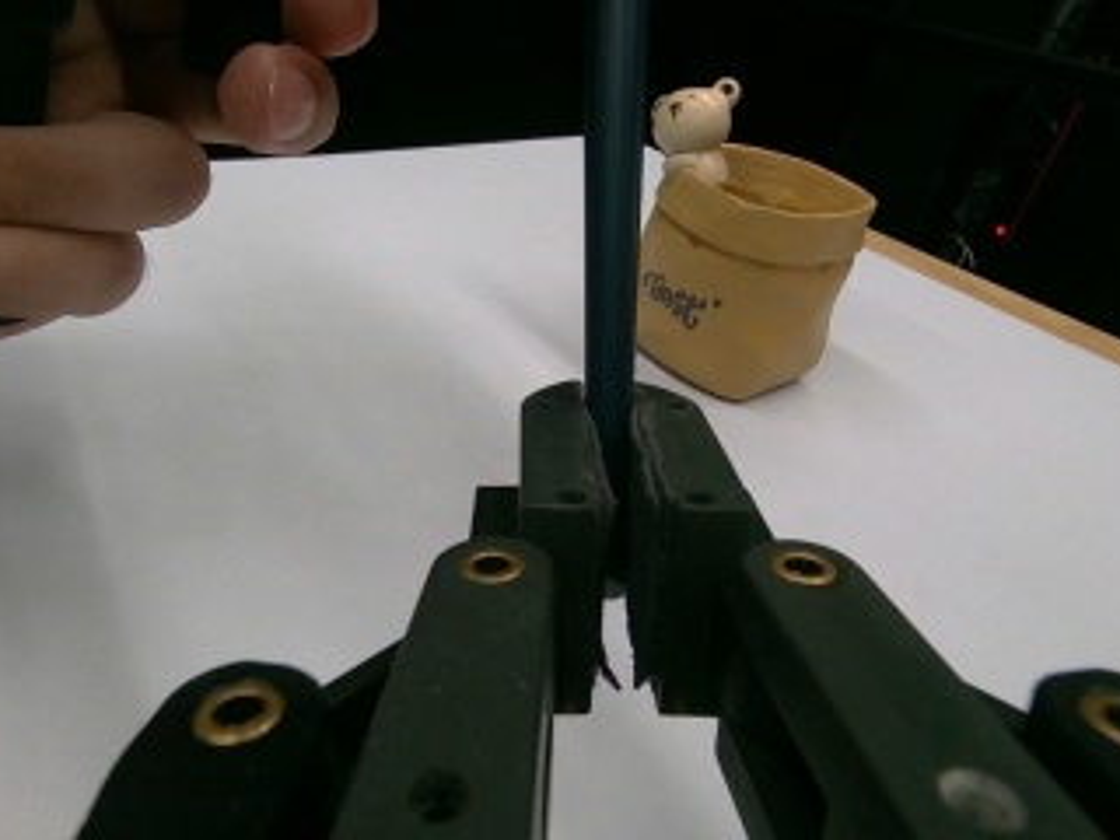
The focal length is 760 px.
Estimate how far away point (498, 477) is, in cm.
24.0
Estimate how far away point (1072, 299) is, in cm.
156.2
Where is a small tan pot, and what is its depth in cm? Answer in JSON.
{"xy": [754, 239], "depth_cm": 25.8}
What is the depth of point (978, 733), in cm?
4.9
